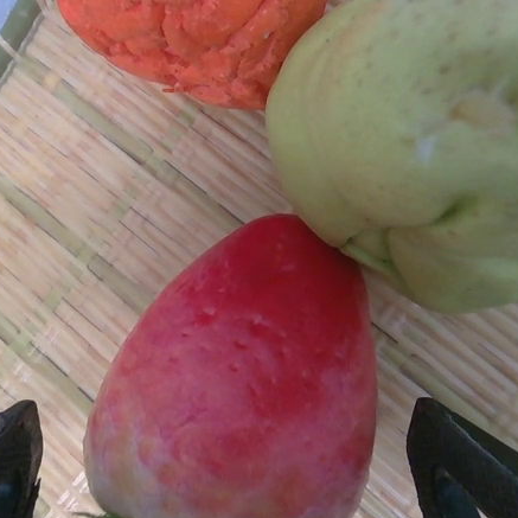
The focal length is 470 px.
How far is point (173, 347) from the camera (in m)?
0.085
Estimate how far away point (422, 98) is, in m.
0.062
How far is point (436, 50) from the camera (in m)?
0.060
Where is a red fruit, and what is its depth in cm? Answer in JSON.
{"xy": [236, 387], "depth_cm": 7.9}
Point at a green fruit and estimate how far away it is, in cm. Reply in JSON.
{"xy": [437, 149], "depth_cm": 6.3}
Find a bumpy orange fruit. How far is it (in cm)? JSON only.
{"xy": [190, 25], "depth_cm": 8.4}
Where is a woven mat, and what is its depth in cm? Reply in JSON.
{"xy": [12, 269], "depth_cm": 14.2}
